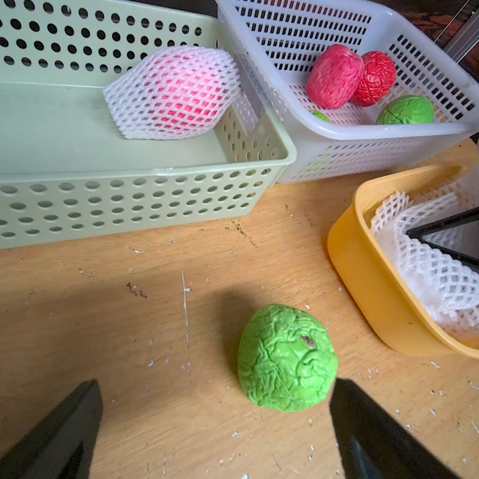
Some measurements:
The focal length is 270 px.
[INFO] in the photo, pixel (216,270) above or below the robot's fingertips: Above.
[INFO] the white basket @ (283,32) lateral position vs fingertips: Right 10.1 centimeters.
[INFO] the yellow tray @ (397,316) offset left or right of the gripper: Right 15.6 centimeters.
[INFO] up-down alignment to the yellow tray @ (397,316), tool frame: Down 6.6 centimeters.
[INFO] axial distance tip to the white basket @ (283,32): 40.0 centimeters.
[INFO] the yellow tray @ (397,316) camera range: 22.6 centimeters.
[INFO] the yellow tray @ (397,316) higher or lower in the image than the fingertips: Higher.
